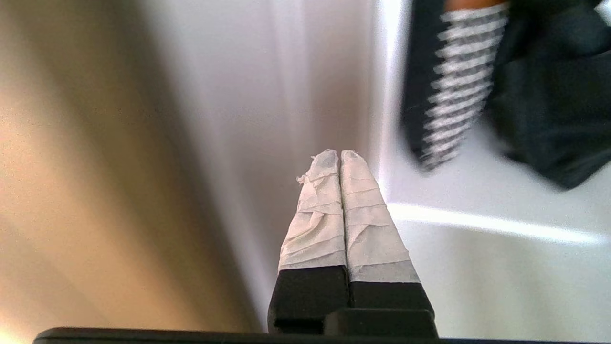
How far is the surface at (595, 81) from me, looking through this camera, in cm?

Roughly 38.3 cm from the viewpoint.

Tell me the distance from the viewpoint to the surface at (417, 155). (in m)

Close to 0.582 m.

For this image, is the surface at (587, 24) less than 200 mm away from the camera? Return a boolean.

false

